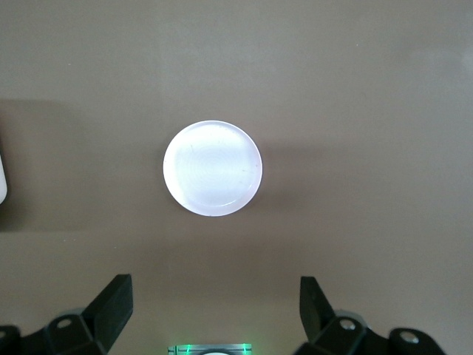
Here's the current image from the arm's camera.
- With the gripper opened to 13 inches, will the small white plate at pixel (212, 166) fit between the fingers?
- yes
